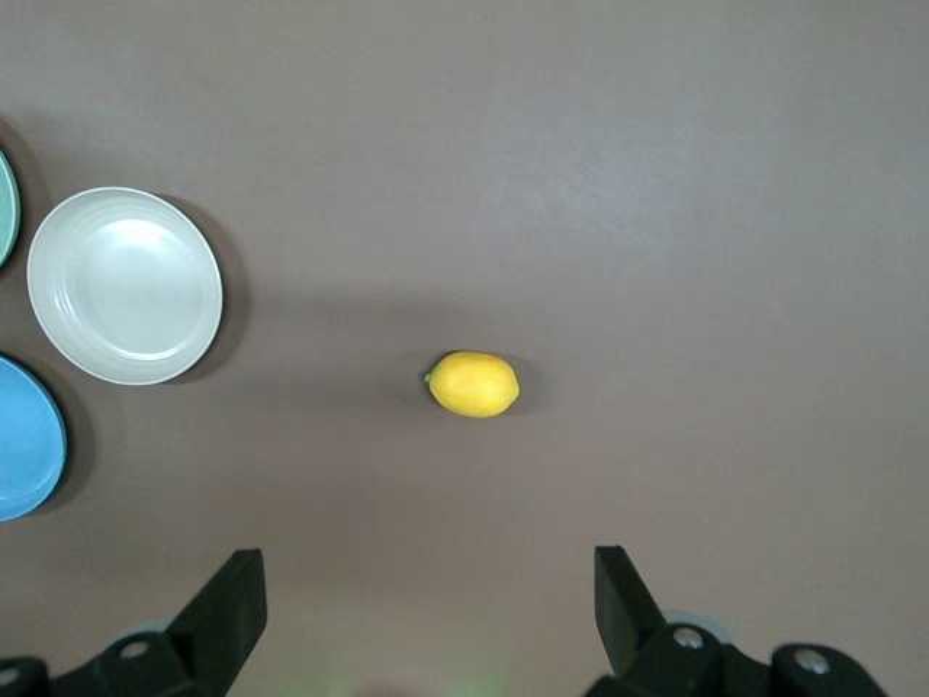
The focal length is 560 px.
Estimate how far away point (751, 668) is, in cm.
10.3
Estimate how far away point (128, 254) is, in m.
0.566
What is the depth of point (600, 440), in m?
0.594
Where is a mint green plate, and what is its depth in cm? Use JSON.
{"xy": [10, 206], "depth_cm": 54.9}
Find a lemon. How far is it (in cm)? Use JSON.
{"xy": [472, 384], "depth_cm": 52.9}
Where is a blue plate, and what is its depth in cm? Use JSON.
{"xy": [34, 443], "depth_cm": 60.8}
